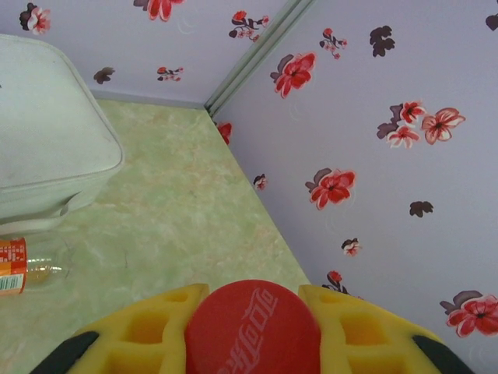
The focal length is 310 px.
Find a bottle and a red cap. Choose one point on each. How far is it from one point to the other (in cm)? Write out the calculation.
Bottle: pixel (35, 261), depth ≈ 29.5 cm
Red cap: pixel (253, 327), depth ≈ 6.4 cm
Difference across the image ≈ 21.3 cm
Depth difference = 29.5 − 6.4 = 23.1 cm
Total distance = √(difference across the image² + depth difference²) = √(21.3² + 23.1²) = 31.4 cm
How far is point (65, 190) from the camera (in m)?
0.340
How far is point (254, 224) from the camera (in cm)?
65.3
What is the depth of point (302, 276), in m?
0.661
